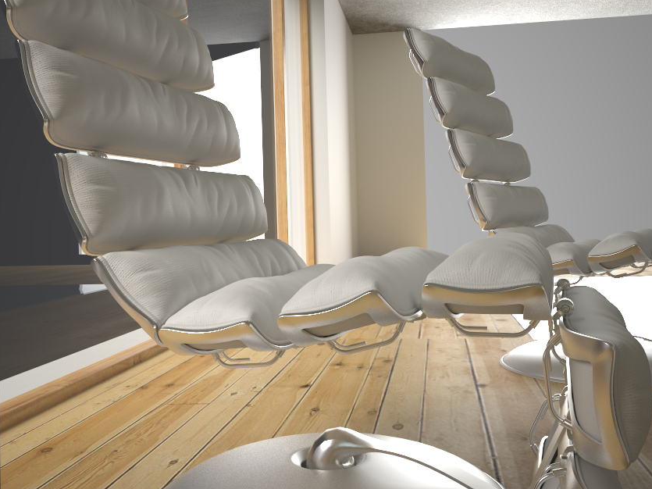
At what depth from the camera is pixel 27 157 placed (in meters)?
1.61

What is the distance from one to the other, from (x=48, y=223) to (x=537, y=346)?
136 cm

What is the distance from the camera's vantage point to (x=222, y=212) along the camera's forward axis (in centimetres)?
116

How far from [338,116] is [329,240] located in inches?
50.9

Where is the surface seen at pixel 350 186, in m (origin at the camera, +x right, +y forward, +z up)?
(0.25, 6.94, 0.59)

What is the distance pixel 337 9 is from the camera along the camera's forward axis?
20.4 ft

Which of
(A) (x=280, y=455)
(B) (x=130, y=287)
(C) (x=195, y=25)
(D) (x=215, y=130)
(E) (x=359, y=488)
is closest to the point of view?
(B) (x=130, y=287)

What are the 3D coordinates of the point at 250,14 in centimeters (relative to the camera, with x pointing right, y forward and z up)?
(-41, 368, 124)

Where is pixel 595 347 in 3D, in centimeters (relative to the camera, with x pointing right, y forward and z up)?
(26, 68, -10)

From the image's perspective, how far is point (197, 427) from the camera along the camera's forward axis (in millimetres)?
1462

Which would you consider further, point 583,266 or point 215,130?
point 583,266

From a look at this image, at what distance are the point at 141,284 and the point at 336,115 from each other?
5.28 metres

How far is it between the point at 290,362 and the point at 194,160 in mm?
994

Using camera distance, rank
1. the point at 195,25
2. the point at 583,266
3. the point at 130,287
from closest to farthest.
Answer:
the point at 130,287, the point at 583,266, the point at 195,25

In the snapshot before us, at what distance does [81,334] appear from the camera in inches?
73.0

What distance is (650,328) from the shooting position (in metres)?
2.54

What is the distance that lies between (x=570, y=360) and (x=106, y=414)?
1.15 metres

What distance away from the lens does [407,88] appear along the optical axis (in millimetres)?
7379

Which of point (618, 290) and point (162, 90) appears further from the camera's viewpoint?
point (618, 290)

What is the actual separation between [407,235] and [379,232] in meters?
0.29

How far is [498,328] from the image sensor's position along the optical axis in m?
2.64

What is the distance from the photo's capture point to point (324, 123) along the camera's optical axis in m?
5.41

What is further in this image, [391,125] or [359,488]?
[391,125]
